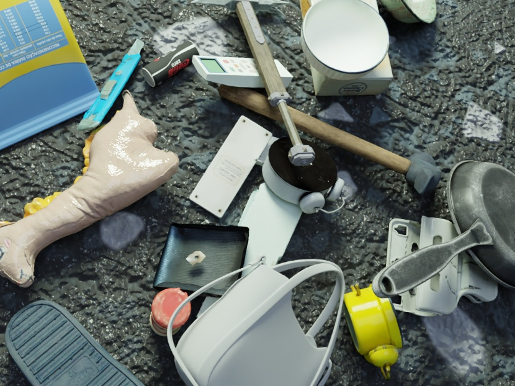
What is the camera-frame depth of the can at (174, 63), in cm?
80.1
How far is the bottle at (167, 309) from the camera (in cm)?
65.1
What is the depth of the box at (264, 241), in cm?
72.0
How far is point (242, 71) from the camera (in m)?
0.779
